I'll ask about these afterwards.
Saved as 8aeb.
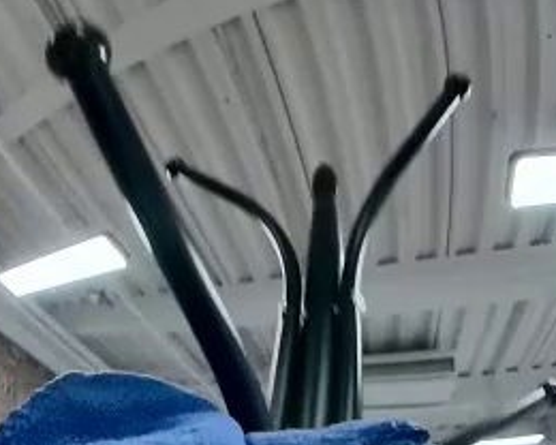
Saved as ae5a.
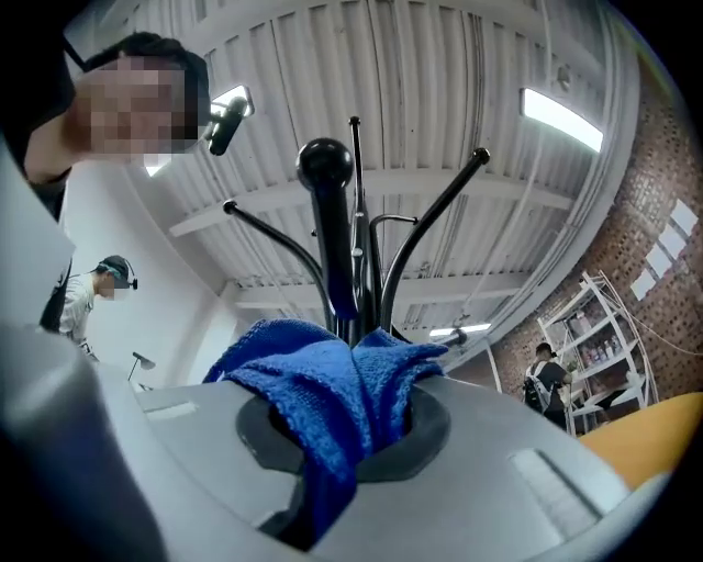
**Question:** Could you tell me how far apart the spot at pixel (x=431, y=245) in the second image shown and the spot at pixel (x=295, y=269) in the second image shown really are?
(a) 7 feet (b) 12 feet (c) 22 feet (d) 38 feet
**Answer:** a

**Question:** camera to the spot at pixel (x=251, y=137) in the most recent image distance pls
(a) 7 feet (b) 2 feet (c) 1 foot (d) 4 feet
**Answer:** d

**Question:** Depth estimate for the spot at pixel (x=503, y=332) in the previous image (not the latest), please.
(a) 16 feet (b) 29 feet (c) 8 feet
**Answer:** c

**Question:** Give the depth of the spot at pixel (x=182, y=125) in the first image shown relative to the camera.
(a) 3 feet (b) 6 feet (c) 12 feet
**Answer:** b

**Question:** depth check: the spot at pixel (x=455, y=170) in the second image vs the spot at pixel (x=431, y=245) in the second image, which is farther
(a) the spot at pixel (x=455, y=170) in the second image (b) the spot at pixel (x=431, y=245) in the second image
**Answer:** b

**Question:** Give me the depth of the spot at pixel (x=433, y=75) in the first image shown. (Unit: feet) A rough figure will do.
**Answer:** 5 feet

